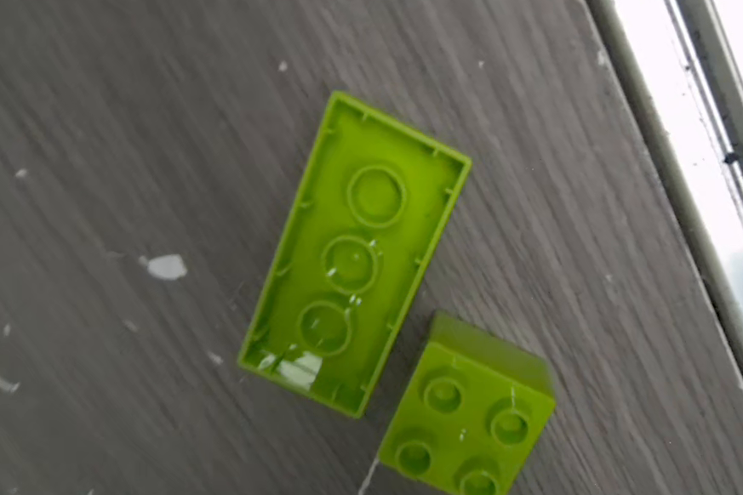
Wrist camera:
Give me the depth of the studs-up square brick at (466, 412). (Unit: metres)
=> 0.128
Tell me how wide the studs-up square brick at (466, 412) is. (Unit: metres)
=> 0.031
Give the depth of the upturned lime oblong brick at (354, 253) relative to the camera. (Unit: metres)
=> 0.131
